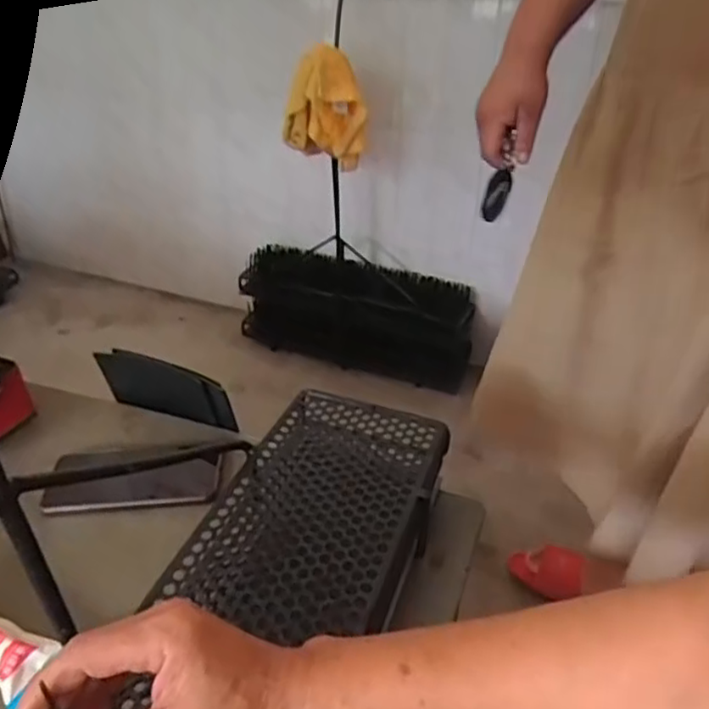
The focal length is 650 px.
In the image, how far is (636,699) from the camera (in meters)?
0.301

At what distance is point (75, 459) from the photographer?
0.653 meters

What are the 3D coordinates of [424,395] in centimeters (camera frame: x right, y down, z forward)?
(18.2, 10.7, 168.9)

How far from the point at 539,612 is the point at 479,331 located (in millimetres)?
1393

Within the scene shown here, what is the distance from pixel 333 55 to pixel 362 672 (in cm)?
118.0

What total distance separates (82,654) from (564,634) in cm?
22.4

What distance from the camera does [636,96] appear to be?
23.05 inches

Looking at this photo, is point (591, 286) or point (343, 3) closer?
point (591, 286)

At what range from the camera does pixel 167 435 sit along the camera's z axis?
0.697 m

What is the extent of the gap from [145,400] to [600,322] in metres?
0.510

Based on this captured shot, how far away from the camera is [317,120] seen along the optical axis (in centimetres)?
129.2

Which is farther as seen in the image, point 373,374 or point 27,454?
point 373,374

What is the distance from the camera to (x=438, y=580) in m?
0.551

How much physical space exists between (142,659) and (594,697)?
0.686 feet

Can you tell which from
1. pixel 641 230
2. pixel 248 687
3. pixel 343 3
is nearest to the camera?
pixel 248 687

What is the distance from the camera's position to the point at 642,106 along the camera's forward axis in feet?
1.990

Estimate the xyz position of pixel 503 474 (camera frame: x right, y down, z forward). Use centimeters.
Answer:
(31.4, 25.3, 137.0)

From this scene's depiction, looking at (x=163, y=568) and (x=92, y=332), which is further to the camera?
(x=92, y=332)

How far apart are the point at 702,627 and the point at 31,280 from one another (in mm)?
2215

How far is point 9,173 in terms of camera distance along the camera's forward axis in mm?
2116

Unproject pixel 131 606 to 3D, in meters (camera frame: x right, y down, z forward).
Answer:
(-0.179, 0.202, 0.521)

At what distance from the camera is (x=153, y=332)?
1.895 metres

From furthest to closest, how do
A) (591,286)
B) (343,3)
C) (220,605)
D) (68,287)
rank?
(68,287) > (343,3) > (591,286) > (220,605)
